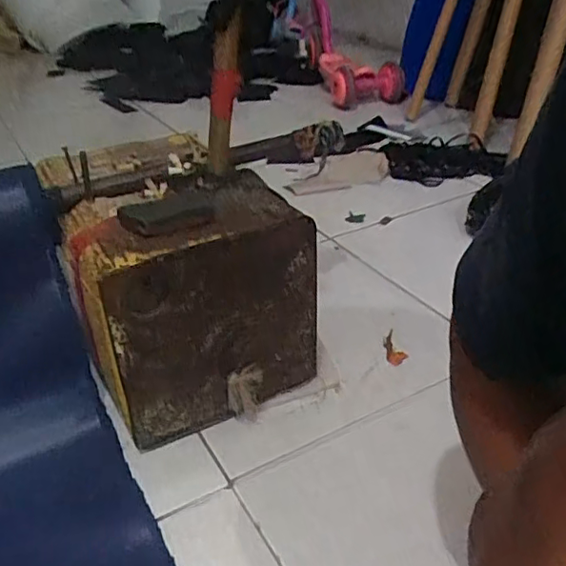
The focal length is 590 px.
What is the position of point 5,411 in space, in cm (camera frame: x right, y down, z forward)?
(-29.8, 13.7, 63.0)

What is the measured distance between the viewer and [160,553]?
1.816 ft

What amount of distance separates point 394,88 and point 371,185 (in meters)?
0.61

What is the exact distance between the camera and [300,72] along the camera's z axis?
92.13 inches

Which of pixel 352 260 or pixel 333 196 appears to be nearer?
pixel 352 260

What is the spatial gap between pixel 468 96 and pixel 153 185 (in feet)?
4.83

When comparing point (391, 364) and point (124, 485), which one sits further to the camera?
point (391, 364)

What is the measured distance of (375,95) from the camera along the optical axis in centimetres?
195.1

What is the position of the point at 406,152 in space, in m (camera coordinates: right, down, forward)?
(0.314, -0.331, 1.498)

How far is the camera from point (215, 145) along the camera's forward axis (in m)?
0.71

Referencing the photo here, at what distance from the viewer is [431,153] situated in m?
1.42

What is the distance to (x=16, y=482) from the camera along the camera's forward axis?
1.979 feet

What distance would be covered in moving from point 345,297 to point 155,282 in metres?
0.42

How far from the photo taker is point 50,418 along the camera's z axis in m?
0.65

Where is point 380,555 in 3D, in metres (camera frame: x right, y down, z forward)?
(0.091, 0.255, 0.549)

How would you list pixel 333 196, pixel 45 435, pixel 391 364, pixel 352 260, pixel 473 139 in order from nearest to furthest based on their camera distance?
pixel 45 435
pixel 391 364
pixel 352 260
pixel 333 196
pixel 473 139

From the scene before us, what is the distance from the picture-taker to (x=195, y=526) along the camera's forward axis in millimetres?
580

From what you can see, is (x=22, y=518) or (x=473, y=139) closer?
(x=22, y=518)

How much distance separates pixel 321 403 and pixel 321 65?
69.19 inches

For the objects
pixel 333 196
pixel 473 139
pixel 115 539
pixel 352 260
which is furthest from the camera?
pixel 473 139

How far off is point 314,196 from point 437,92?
2.504 ft

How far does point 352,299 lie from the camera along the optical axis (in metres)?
0.92

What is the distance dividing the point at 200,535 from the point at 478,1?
171.3cm
